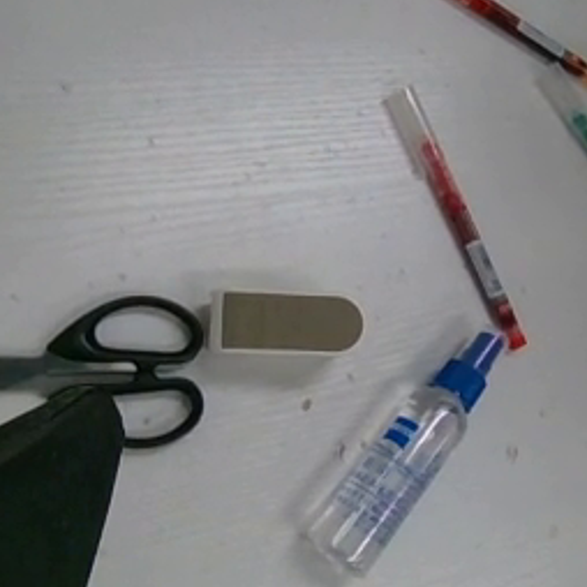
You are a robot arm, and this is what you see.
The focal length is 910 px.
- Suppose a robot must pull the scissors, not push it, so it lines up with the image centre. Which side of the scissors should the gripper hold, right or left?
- right
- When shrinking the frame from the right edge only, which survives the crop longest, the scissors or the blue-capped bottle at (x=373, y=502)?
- the scissors
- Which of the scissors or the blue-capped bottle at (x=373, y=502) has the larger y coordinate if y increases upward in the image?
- the scissors
